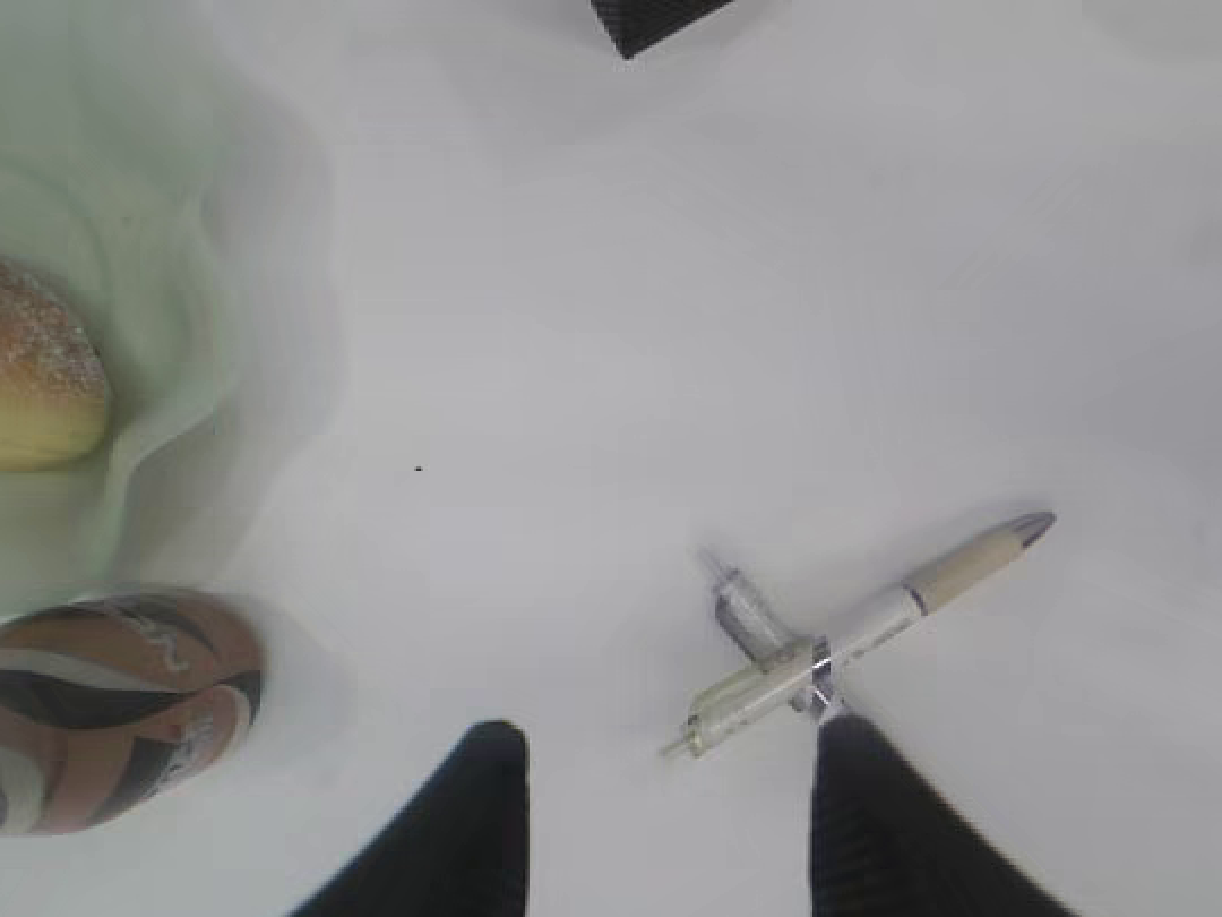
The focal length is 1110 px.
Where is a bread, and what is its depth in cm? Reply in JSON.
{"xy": [16, 386], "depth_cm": 31.0}
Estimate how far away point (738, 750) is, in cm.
35.8
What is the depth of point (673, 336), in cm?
36.2
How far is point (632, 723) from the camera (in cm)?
35.8
